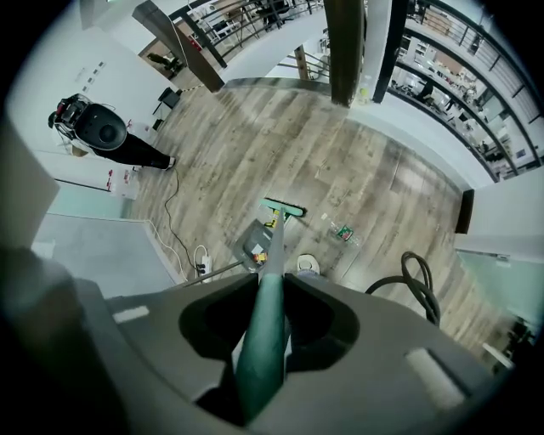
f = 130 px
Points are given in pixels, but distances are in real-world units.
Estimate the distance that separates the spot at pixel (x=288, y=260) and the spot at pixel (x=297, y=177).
50.0 centimeters
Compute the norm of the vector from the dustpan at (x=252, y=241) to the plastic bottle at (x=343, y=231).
54.0 centimeters
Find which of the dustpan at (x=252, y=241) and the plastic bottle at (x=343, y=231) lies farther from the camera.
the dustpan
